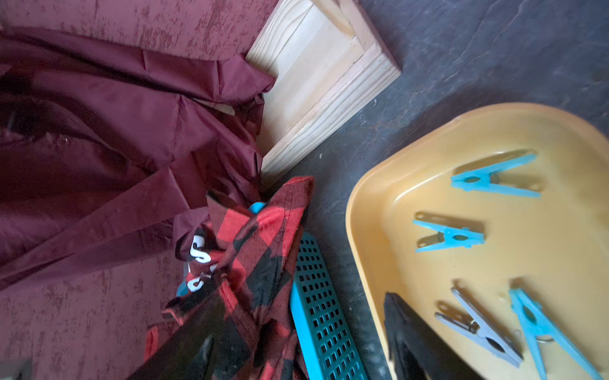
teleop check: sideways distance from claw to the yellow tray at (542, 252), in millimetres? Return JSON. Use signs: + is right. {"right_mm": 180}
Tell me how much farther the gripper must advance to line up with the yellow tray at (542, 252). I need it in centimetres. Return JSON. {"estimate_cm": 6.1}
